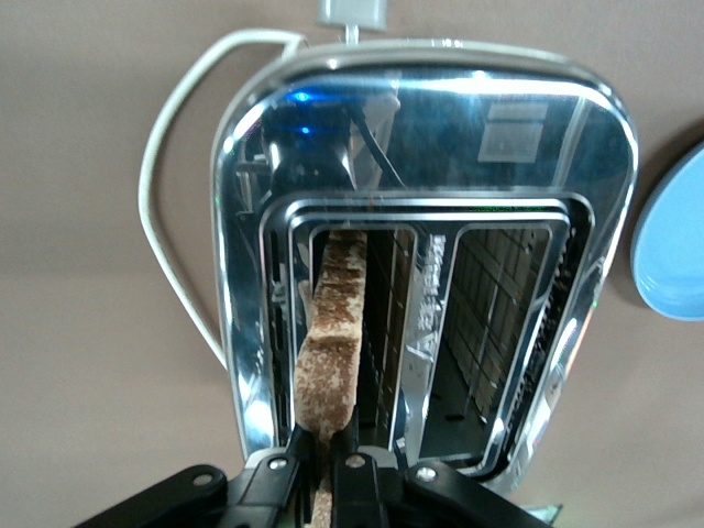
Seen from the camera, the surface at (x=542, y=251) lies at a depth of 6 inches.
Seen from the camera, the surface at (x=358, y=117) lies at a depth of 5 inches.
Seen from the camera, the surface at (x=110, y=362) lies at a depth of 15 inches.
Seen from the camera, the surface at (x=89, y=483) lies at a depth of 18 inches.
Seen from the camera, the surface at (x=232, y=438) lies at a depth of 17 inches.
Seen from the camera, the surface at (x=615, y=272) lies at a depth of 16 inches.
